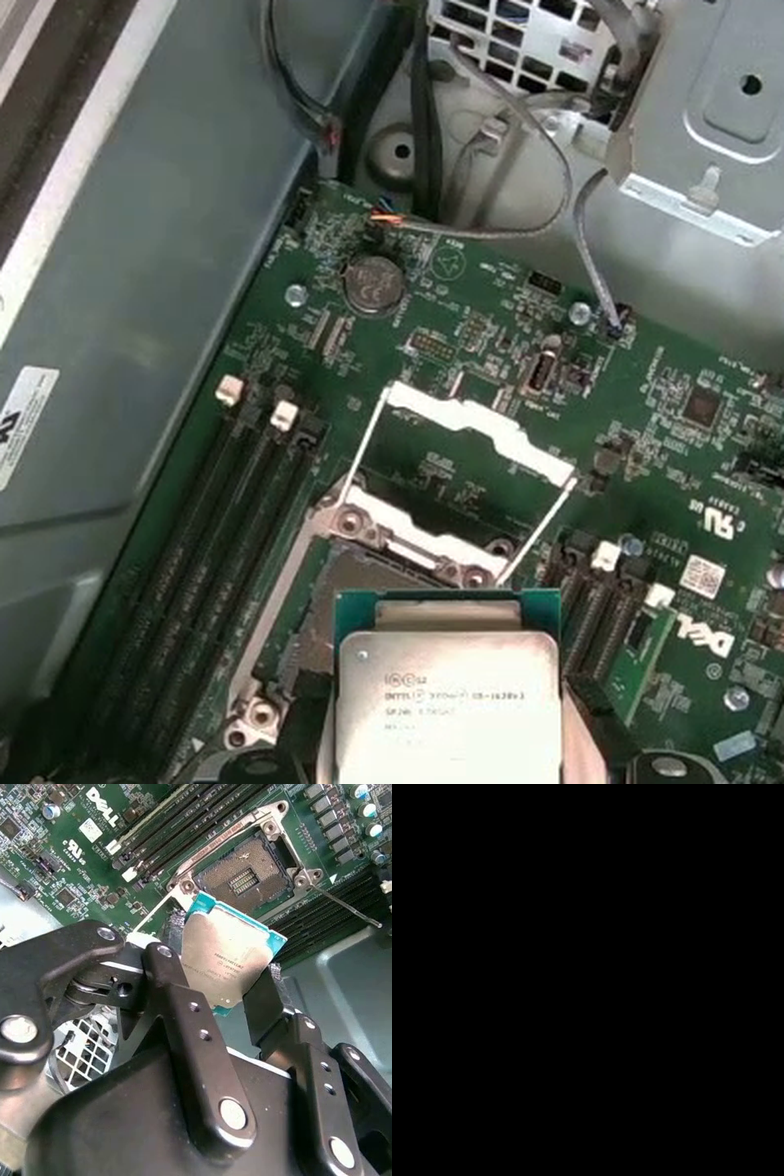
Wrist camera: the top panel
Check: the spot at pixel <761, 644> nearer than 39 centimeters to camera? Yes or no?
yes

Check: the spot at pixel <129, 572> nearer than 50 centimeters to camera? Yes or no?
yes

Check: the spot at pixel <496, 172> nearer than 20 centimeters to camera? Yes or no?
no

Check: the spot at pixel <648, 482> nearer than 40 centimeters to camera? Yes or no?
yes

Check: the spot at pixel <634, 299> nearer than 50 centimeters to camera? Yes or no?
yes

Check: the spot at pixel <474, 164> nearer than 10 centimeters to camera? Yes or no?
no

